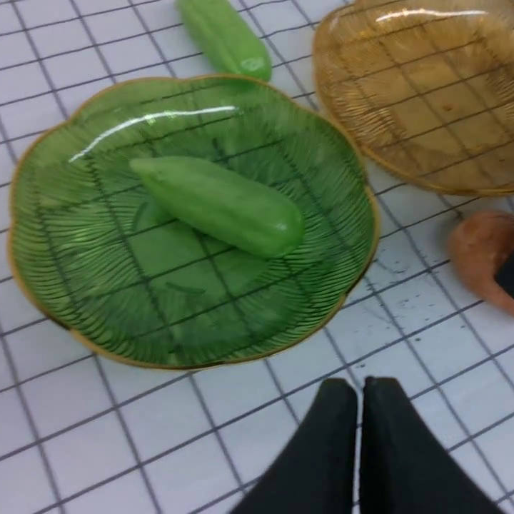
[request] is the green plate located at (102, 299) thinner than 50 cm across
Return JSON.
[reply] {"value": true}
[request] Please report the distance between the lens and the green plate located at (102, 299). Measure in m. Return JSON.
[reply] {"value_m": 0.440}
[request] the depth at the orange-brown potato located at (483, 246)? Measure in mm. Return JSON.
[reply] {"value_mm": 443}
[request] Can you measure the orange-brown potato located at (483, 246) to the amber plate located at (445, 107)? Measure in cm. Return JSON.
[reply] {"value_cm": 18.7}
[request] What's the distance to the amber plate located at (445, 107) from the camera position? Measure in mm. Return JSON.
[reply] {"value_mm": 579}
